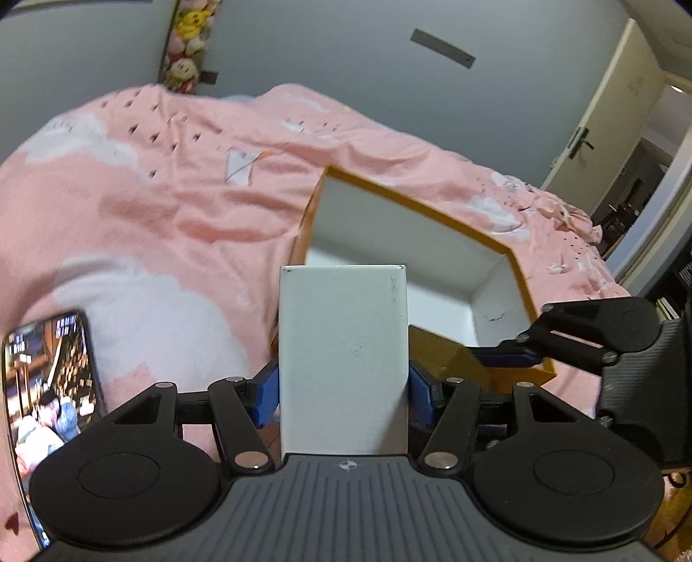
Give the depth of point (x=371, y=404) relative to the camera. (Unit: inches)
I'd say 4.9 inches.
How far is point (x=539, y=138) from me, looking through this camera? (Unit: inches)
70.9 inches, roughly.
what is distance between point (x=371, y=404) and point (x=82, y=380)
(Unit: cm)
approx 15.5 centimetres
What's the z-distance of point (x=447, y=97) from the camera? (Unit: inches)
Roughly 68.0 inches from the viewpoint.
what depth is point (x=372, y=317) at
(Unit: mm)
Depth: 131 millimetres.
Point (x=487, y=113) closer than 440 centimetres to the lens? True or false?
true
